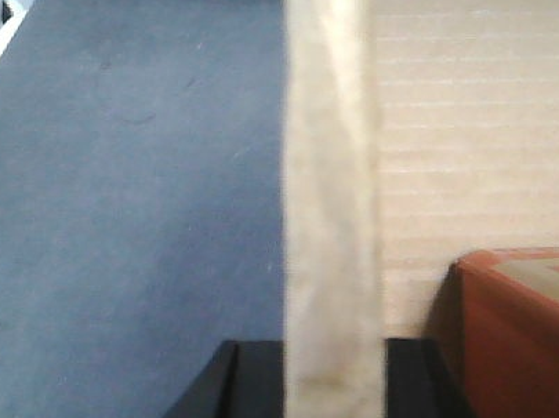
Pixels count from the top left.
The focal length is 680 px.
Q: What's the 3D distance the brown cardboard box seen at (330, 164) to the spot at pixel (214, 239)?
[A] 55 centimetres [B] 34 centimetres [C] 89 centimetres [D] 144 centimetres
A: [A]
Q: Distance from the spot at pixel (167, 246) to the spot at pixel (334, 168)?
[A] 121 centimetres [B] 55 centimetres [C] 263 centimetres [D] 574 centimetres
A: [B]
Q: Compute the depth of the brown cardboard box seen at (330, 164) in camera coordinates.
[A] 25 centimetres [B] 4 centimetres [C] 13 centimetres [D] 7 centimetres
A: [D]
